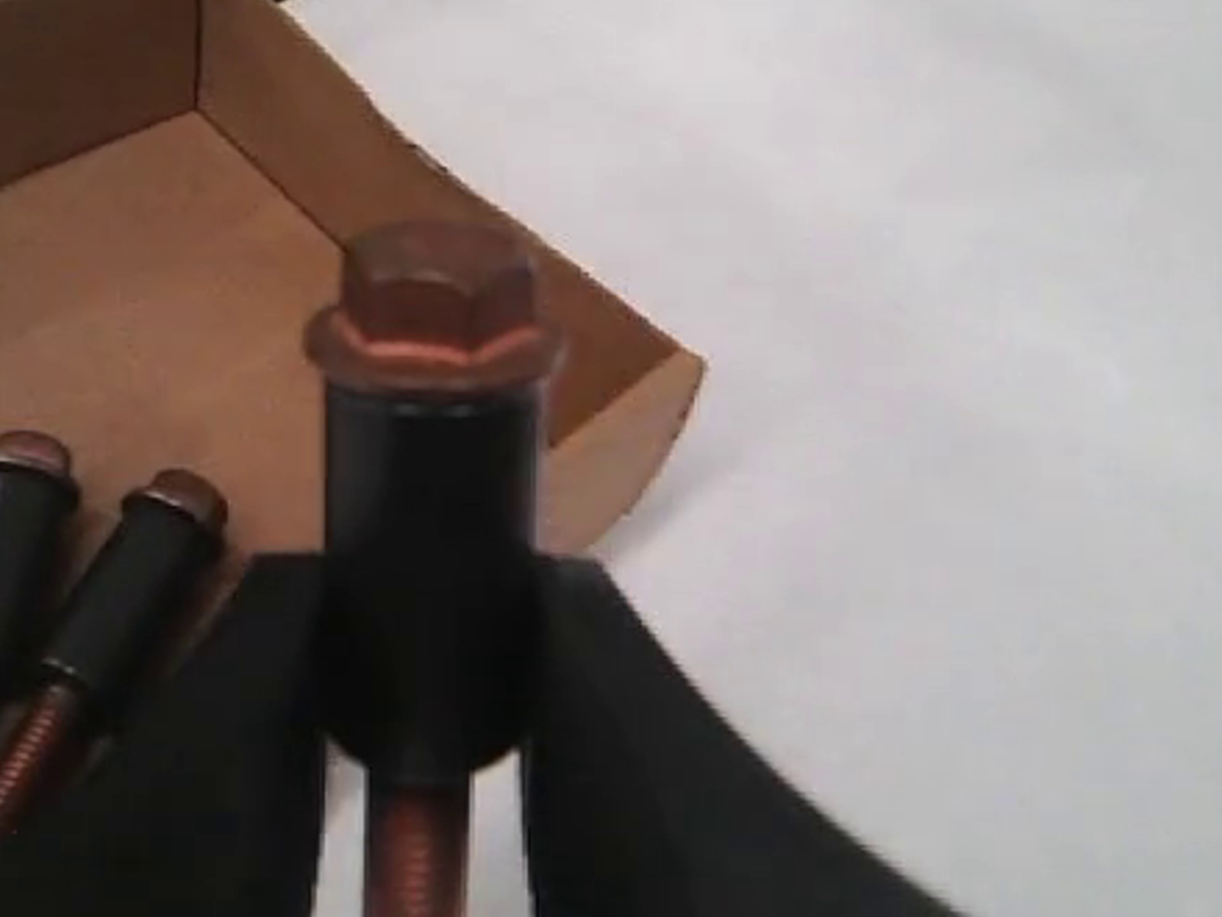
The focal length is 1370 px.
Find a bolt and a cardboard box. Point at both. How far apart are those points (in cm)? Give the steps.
Bolt: at (118, 621), depth ~ 22.1 cm
Cardboard box: at (56, 204), depth ~ 29.3 cm
Difference in the image plane ~ 7.7 cm
Depth difference = 29.3 - 22.1 = 7.2 cm
Straight-line distance = sqrt(difference in the image plane**2 + depth difference**2) = sqrt(7.7**2 + 7.2**2) = 10.5 cm
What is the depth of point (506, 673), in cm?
11.0
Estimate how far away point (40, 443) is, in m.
0.239
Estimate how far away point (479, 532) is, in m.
0.104
